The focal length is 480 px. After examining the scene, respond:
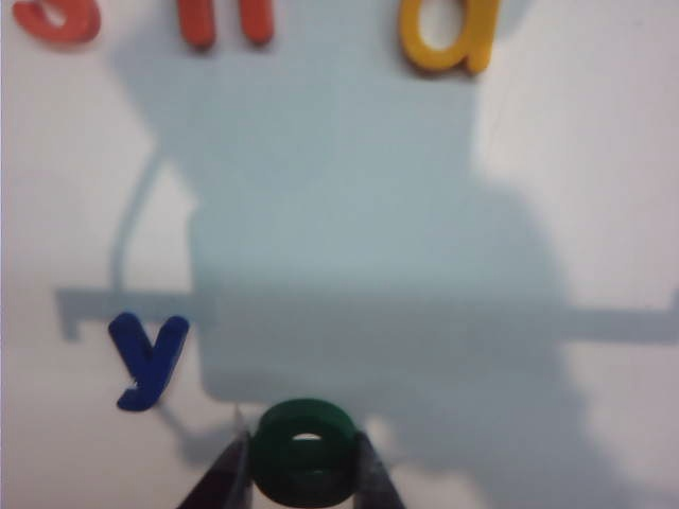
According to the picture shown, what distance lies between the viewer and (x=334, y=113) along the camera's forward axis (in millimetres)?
125

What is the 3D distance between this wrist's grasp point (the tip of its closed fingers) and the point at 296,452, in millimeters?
4

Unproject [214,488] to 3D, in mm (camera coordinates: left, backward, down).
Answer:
(21, -79, 38)

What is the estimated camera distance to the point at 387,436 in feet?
0.512

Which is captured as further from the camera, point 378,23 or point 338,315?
point 338,315

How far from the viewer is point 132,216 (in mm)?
138

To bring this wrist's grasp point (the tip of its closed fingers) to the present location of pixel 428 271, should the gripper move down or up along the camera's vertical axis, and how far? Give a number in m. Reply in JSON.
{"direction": "up", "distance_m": 0.032}

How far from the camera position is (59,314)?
0.491 feet

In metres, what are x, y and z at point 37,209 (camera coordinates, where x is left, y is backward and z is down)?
(0.088, -0.139, -0.012)

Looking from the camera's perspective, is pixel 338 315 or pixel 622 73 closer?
pixel 622 73

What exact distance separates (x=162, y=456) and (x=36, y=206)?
0.091 m

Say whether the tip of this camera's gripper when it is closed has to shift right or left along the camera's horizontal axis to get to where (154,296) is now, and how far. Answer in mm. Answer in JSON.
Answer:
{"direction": "left", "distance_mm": 49}

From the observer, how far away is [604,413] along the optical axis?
0.486ft

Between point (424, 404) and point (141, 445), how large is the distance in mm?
96

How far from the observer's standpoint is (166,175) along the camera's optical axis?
0.133m

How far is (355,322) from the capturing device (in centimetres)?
14.4

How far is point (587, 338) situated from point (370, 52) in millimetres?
100

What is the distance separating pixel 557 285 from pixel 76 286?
141 millimetres

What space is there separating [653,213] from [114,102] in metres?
0.145

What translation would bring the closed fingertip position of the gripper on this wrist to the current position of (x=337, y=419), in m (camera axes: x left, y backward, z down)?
(-0.007, -0.003, -0.003)

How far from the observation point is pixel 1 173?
136 millimetres

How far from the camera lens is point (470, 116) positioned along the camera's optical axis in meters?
0.123

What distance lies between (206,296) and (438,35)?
0.313 feet

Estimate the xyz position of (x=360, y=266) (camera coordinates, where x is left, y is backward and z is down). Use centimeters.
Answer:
(-0.4, -13.8, 0.4)

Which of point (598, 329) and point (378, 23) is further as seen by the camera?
point (598, 329)
